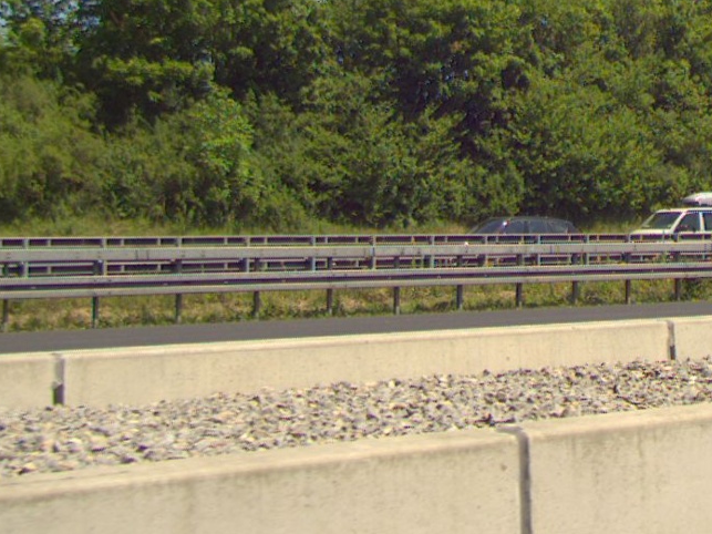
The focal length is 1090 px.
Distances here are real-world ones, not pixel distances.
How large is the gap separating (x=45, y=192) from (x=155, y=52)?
809 centimetres

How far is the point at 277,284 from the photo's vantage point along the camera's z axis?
70.6ft

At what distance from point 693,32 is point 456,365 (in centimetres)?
5142

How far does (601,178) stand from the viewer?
157 ft

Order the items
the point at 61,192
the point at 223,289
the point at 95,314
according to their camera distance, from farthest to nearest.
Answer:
1. the point at 61,192
2. the point at 223,289
3. the point at 95,314

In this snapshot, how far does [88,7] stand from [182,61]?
5.46 meters

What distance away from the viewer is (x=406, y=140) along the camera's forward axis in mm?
44660

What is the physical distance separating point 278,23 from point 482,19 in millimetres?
9060

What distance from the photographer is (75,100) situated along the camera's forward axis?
44.4 metres

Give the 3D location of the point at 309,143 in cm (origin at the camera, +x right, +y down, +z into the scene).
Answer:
(-175, -473, 4358)

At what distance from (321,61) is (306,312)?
29285mm

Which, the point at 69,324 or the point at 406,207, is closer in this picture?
the point at 69,324

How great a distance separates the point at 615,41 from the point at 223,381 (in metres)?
49.0

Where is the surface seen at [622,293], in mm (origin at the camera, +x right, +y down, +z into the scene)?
(5557, 539, 22223)

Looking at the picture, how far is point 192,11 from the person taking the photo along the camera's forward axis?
44081 mm

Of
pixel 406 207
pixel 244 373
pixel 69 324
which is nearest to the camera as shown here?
pixel 244 373

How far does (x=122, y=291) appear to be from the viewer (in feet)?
66.3

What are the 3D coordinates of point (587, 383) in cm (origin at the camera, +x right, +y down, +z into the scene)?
(107, 51, 497)

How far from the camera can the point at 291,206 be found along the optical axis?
42.4 metres

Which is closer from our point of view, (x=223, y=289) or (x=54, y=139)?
(x=223, y=289)

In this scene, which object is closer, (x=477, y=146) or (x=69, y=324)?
(x=69, y=324)

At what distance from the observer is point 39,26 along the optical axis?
44629mm

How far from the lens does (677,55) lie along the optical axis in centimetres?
4909
